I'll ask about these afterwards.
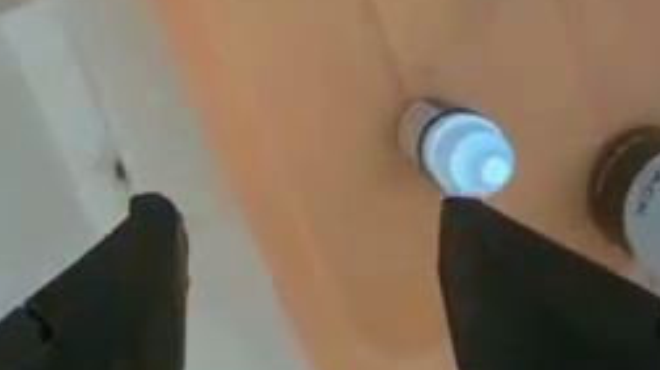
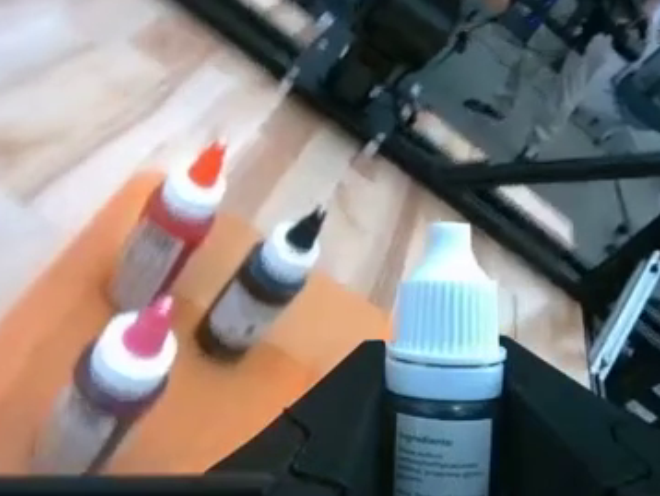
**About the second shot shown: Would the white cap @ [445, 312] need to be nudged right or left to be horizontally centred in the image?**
Left.

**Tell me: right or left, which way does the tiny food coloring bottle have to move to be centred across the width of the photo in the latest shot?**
Left.

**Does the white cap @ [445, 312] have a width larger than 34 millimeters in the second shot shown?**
No.

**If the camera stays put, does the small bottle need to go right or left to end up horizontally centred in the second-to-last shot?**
Left.

